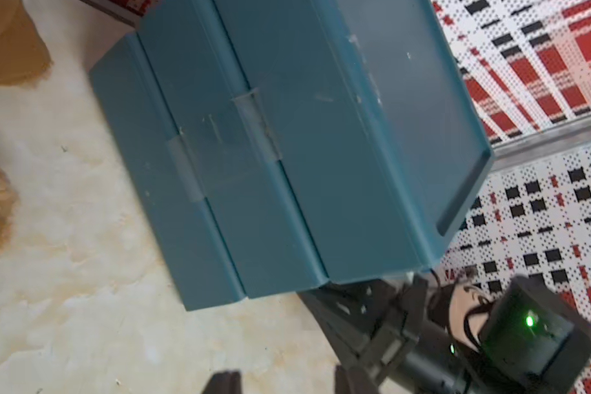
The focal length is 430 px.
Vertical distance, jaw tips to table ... 246mm
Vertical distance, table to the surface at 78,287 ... 0mm
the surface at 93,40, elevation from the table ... 0mm
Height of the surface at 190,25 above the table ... 128mm
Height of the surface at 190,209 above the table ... 58mm
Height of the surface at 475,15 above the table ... 223mm
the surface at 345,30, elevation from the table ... 219mm
